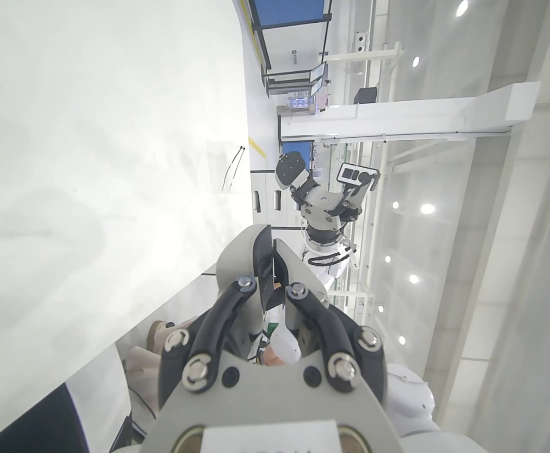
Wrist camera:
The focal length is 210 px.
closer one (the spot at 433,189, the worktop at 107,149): The worktop at 107,149.
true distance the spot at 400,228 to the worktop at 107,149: 4.64m.
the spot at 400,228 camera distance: 3.91m.
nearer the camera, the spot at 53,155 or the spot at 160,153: The spot at 53,155.
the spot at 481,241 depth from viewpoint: 2.61m.
